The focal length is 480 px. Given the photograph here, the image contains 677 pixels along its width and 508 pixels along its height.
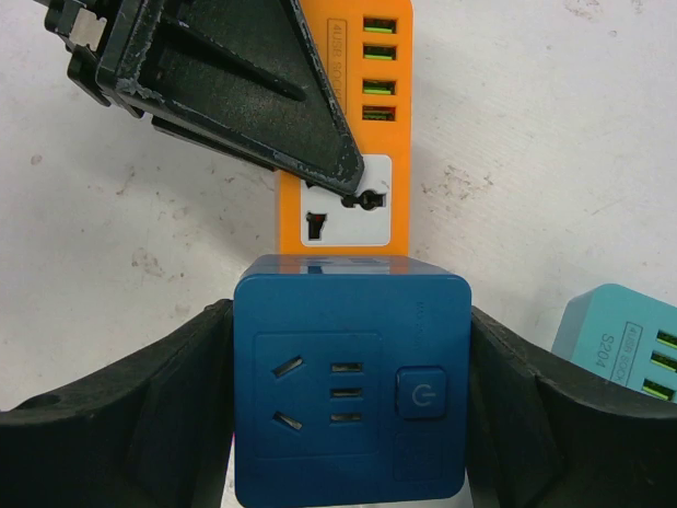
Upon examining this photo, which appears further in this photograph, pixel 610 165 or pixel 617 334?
pixel 610 165

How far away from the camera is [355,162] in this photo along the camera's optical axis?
16.7 centimetres

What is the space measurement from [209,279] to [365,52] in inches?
5.63

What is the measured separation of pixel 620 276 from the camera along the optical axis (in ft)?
0.761

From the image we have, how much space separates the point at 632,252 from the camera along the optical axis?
0.235 metres

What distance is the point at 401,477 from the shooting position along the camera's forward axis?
0.117 meters

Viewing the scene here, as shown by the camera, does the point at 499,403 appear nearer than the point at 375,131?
Yes

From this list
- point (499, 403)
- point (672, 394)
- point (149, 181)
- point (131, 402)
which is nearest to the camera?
point (131, 402)

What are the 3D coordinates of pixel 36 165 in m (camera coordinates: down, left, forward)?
(-0.052, 0.179, 0.287)

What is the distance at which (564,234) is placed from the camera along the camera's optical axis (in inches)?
9.48

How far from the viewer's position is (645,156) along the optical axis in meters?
0.248

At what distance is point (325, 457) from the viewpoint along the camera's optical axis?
0.115 meters

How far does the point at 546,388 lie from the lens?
0.078 meters

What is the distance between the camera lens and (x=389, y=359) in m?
0.116

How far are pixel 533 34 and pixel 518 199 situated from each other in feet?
0.354

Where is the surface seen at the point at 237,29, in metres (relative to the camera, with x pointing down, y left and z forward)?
(-0.070, 0.031, 0.148)

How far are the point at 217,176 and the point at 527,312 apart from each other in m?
0.182

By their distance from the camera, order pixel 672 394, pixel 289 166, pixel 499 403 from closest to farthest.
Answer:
pixel 499 403, pixel 289 166, pixel 672 394

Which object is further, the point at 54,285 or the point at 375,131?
the point at 54,285

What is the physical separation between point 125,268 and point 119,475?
8.31 inches

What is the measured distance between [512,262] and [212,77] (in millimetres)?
168

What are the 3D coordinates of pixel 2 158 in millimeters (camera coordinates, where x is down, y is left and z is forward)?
(-58, 202, 290)

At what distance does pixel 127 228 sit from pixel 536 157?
229 millimetres
